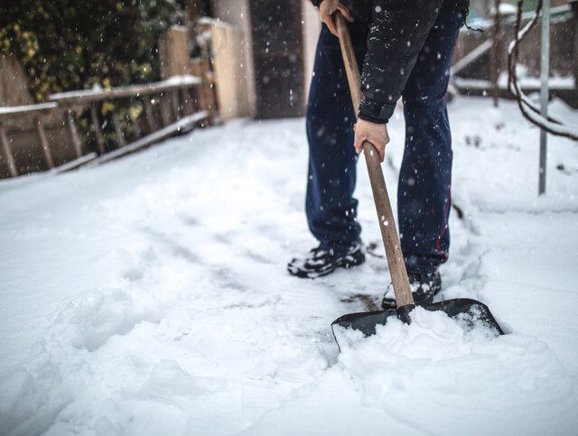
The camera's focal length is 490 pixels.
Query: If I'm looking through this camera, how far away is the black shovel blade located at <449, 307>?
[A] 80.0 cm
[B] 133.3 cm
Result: B
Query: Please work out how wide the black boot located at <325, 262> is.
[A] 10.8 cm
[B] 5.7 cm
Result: A
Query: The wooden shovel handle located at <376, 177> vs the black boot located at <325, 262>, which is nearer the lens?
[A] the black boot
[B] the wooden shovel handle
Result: B
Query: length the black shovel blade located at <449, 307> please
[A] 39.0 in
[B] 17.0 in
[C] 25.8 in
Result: B
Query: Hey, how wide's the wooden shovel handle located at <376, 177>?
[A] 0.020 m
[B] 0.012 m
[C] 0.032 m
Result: C
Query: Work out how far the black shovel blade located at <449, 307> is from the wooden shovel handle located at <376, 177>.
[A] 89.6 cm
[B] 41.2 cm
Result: B
